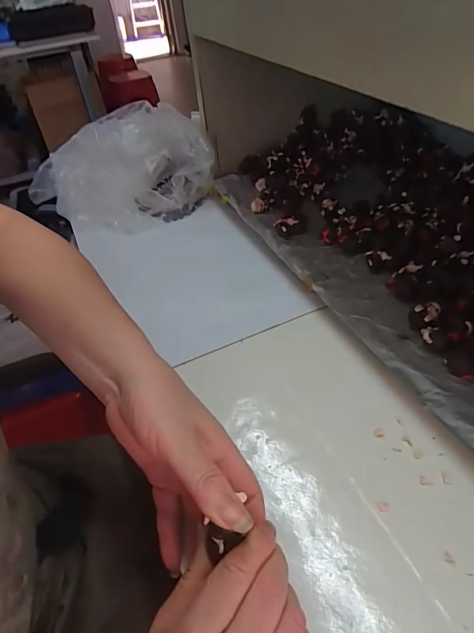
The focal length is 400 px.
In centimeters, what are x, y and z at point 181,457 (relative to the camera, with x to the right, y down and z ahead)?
(-3.2, 8.0, 23.0)

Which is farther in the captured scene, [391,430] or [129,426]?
[391,430]

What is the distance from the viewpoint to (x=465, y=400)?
12.92 inches

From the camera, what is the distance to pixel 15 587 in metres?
0.25

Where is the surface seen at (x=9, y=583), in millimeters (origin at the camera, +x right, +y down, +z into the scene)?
(-139, 163, 247)

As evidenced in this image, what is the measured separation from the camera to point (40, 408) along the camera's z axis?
2.523ft

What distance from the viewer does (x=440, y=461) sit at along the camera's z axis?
305 mm

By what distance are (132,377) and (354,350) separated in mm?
217

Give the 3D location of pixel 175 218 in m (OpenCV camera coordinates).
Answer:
(-0.091, -0.145, 0.603)

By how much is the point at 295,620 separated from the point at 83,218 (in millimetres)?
538

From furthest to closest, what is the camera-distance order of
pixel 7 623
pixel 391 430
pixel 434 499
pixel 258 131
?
pixel 258 131
pixel 391 430
pixel 434 499
pixel 7 623

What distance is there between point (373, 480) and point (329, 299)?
0.622 feet

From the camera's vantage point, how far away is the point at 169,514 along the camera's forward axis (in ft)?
0.92

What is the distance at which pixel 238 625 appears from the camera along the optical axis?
0.665 feet

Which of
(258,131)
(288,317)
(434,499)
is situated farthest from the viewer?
(258,131)

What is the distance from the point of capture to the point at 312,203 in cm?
57.4

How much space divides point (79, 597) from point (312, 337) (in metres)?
0.31

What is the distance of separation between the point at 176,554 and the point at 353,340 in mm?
237

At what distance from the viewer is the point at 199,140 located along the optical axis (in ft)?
1.88

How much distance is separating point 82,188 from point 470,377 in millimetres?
551

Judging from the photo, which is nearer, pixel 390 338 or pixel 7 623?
pixel 7 623

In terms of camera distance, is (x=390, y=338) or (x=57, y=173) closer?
(x=390, y=338)

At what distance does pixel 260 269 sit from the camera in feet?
1.62
